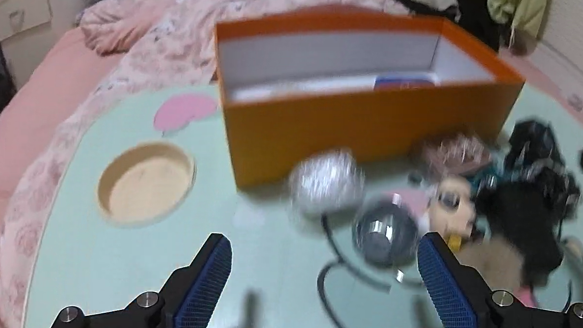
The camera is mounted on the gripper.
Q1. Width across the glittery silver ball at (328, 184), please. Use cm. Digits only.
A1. 4.3

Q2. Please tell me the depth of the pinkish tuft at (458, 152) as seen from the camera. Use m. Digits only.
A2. 0.201

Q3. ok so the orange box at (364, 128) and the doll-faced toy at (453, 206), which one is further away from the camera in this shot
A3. orange box

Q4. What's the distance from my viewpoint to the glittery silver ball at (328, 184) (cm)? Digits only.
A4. 16.4

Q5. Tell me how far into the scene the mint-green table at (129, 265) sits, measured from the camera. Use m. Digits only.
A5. 0.139

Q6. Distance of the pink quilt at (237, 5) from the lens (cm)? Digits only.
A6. 61.5

